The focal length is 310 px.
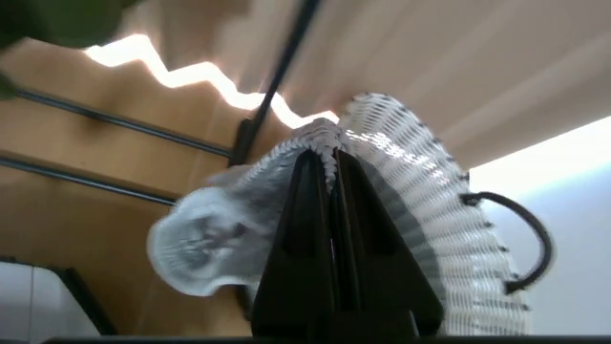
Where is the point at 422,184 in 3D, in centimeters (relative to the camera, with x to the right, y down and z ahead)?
(20.6, 2.1, 53.2)

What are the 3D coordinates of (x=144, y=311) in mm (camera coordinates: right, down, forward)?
(-333, 291, 651)

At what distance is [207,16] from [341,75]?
342 millimetres

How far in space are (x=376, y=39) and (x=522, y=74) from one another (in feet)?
1.23

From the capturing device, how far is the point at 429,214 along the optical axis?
54.8 cm

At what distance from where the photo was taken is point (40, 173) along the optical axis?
2.109ft

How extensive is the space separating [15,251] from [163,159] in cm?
32.8

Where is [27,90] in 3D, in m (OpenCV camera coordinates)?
(-0.590, -0.177, 0.659)

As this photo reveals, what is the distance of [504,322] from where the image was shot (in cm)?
45.4

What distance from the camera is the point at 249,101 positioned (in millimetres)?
842

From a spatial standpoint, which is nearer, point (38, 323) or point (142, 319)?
point (38, 323)

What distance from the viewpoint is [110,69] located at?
28.83 inches

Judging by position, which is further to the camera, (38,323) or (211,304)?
(211,304)

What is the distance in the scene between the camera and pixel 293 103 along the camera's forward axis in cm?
91.1

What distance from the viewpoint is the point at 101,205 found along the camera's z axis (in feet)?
2.21

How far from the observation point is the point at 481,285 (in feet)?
1.61

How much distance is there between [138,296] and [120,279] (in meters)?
0.05

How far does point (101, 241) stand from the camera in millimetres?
658

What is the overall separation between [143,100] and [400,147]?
1.970 feet

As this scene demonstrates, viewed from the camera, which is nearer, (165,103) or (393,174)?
(393,174)

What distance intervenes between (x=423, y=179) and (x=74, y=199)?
703 millimetres
